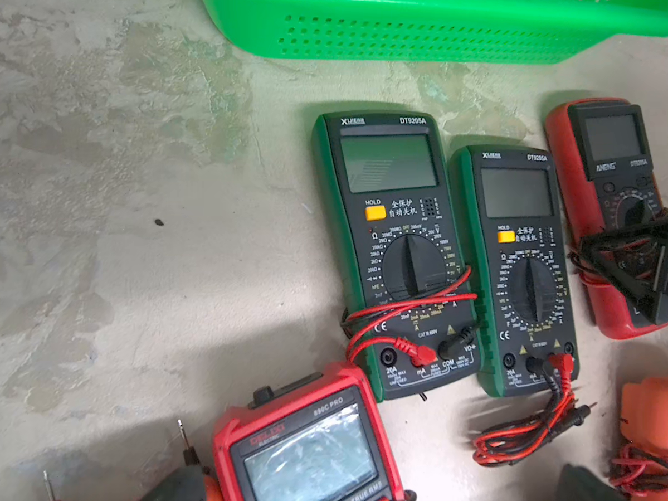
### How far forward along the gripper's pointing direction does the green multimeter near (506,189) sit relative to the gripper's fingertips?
Measured along the approach axis, the fingertips are short of the green multimeter near (506,189) by 20.3 centimeters.

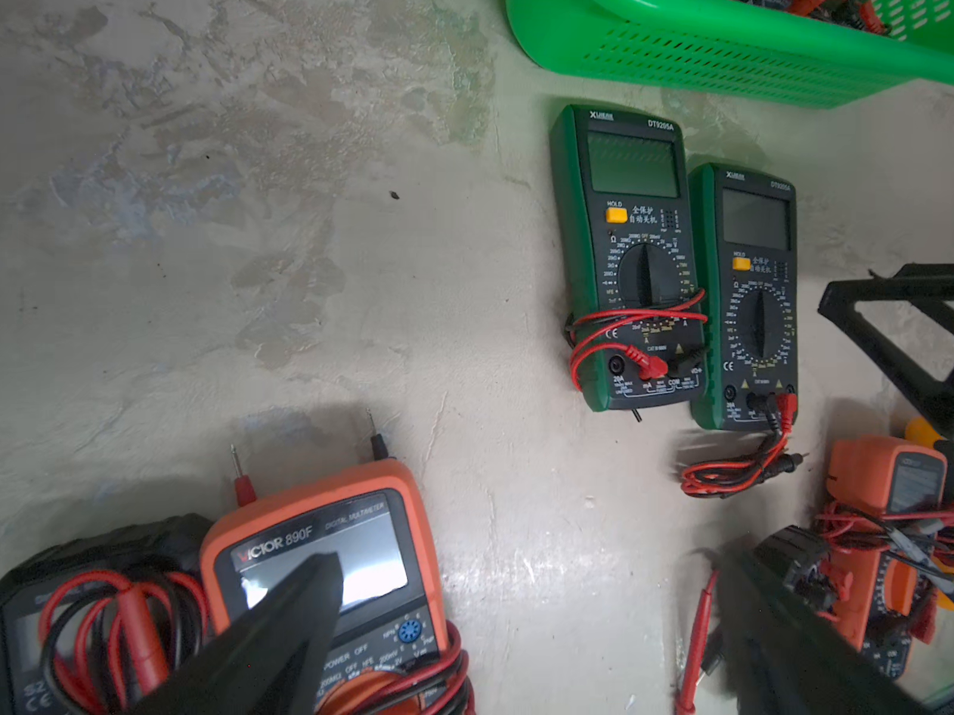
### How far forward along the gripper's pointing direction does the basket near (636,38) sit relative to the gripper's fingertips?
Measured along the approach axis, the fingertips are short of the basket near (636,38) by 19.3 centimeters.

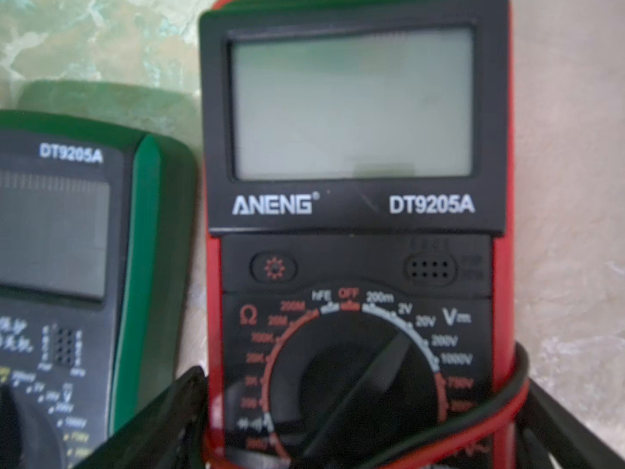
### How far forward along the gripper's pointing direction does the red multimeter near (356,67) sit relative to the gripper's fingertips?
Measured along the approach axis, the fingertips are short of the red multimeter near (356,67) by 1.8 centimeters.

